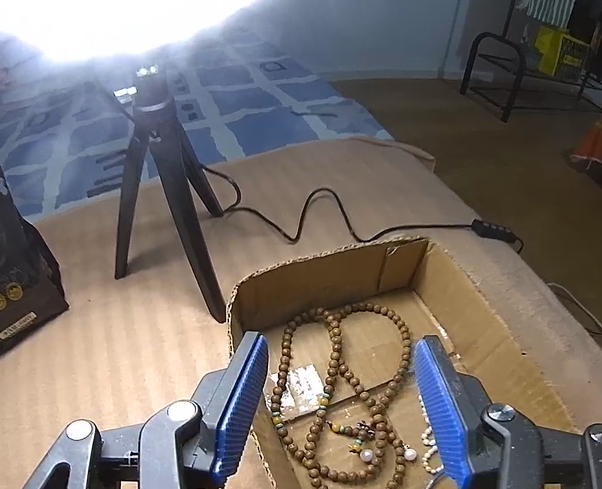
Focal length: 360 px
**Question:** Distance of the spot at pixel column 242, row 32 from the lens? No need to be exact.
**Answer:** 44 in

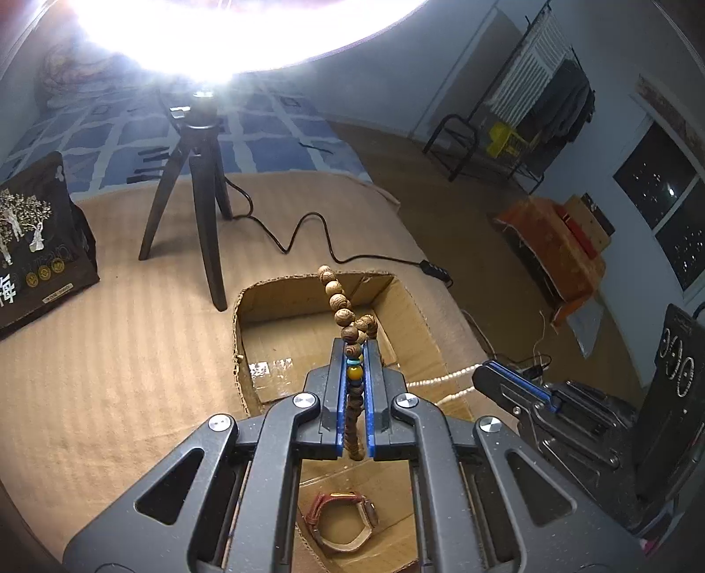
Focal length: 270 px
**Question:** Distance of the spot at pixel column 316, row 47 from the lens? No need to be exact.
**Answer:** 5 in

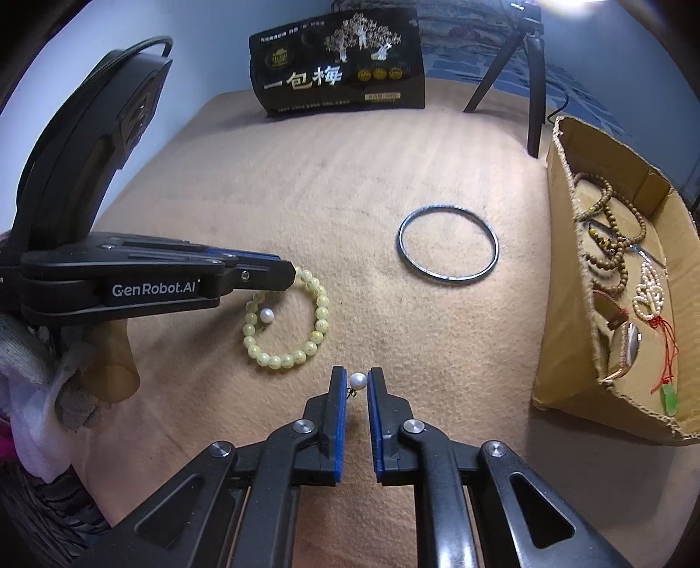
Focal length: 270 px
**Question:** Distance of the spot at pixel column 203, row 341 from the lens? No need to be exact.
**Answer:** 7 in

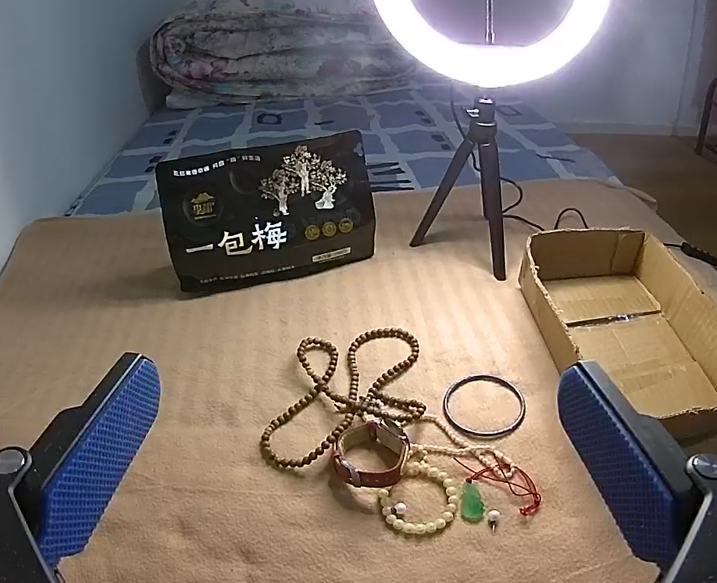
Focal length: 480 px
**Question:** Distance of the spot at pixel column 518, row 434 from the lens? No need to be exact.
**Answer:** 15 in

